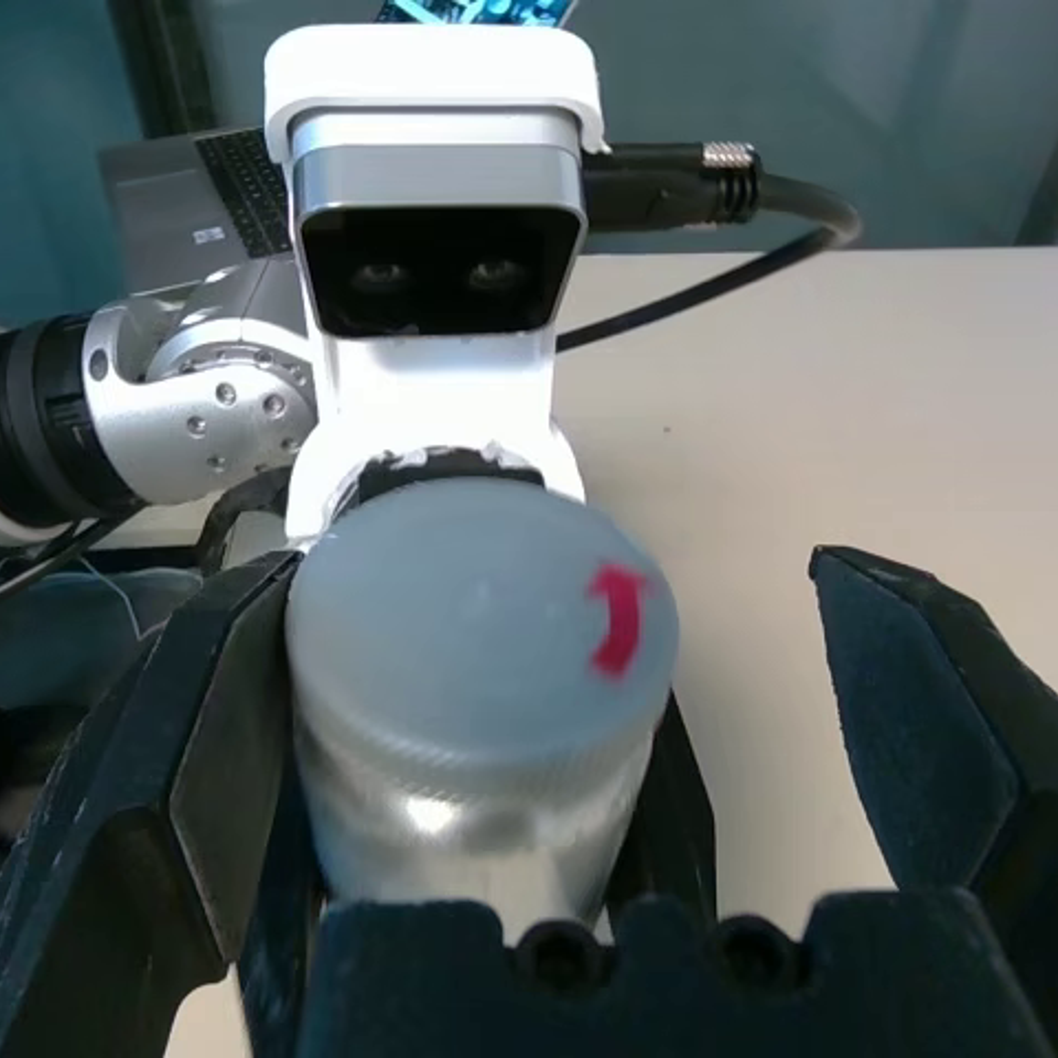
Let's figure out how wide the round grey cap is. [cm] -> about 4.9 cm
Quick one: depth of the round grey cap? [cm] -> about 10.6 cm
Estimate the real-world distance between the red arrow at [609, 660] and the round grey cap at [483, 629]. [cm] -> about 1.6 cm
